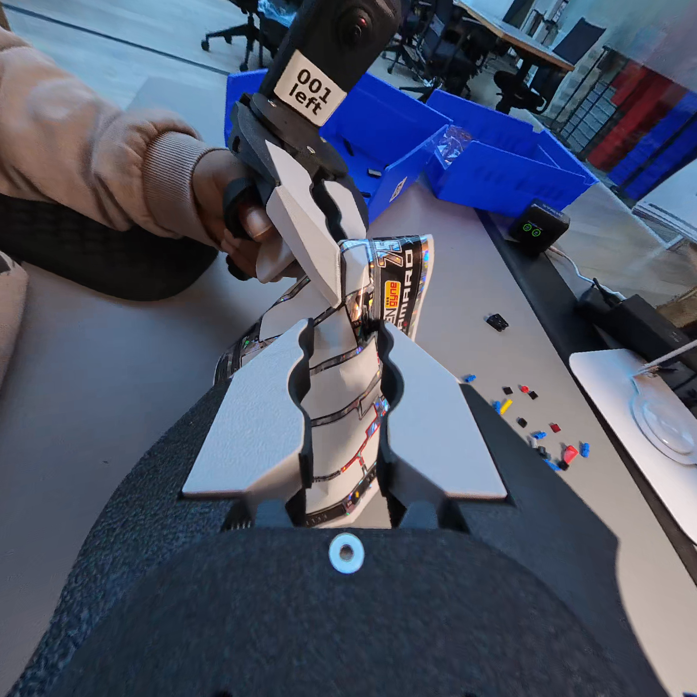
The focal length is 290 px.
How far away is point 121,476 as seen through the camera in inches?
7.48

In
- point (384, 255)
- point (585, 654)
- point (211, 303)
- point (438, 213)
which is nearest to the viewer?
point (585, 654)

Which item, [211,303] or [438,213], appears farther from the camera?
[438,213]

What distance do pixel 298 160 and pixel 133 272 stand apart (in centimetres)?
18.0

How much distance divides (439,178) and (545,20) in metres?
7.176

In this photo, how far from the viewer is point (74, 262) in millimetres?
245

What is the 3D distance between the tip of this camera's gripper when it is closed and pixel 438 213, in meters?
0.450

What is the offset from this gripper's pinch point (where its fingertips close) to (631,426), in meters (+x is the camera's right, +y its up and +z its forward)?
(0.336, -0.106, 0.194)

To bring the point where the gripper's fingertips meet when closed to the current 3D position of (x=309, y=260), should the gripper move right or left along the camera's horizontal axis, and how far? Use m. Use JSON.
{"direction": "left", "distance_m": 0.018}

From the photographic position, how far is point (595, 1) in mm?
3729

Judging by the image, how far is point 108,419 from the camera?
0.206 meters

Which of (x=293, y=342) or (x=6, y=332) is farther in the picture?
(x=6, y=332)

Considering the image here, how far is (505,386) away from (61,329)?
419 millimetres

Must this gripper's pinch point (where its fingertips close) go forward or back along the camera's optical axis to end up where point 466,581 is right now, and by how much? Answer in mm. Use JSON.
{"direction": "back", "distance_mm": 106}

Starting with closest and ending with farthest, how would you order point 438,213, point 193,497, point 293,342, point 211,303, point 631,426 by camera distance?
1. point 193,497
2. point 293,342
3. point 211,303
4. point 631,426
5. point 438,213

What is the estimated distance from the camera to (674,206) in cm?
30.9

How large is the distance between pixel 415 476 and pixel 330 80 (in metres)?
0.233

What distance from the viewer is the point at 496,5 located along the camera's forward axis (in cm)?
303.3

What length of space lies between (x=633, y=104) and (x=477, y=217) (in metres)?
5.045

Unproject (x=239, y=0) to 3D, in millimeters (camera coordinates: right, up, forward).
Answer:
(-775, 2460, 2069)

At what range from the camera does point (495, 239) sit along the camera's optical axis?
1.694 feet

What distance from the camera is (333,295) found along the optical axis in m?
0.135

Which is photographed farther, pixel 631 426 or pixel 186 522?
pixel 631 426

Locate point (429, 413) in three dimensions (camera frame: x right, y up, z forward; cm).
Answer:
(2.3, -1.8, 8.2)

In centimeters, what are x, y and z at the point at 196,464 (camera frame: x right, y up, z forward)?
(-3.6, -2.7, 6.8)

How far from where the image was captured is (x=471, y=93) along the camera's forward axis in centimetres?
396.4

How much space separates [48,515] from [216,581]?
207mm
